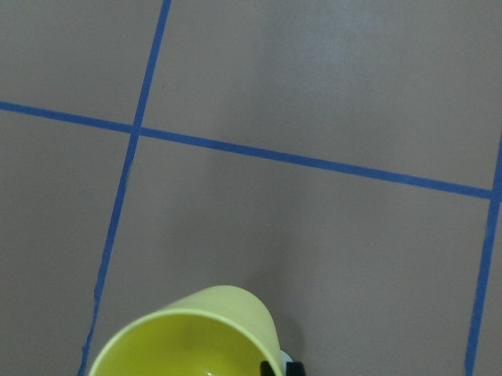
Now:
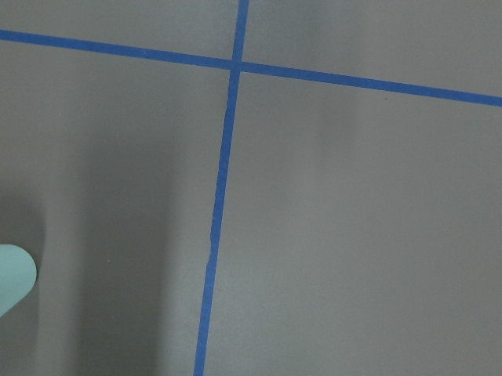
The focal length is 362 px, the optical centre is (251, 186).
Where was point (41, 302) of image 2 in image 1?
out of view
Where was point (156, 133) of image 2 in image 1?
[413, 256]
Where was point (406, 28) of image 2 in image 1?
out of view
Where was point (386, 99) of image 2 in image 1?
out of view
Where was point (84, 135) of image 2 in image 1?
[344, 252]
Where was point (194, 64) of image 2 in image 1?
[453, 192]
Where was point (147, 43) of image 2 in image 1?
[409, 170]
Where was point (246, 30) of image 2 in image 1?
out of view
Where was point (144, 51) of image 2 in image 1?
[405, 177]
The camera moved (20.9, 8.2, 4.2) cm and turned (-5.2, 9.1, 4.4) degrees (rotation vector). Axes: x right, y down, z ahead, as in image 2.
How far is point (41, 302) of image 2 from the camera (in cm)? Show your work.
Same point in image 1: out of view, so can't triangulate
Depth ≈ 36.4 cm
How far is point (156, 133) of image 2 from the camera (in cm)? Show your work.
Same point in image 1: (413, 256)
Lens distortion: small
Without the rotation = (413, 256) rotated by (5.2, -9.1, -4.4) degrees = (350, 210)
Shift in x = 350 - 156 = 194 px
Pixels from centre = 350 - 251 = 99 px
Depth = (focal length · move right - pixels from centre · move ahead) / shift = (362 · 20.9 - 99 · 4.2) / 194 = (7565.8 - 415.8) / 194 = 7150 / 194 = 36.9 cm
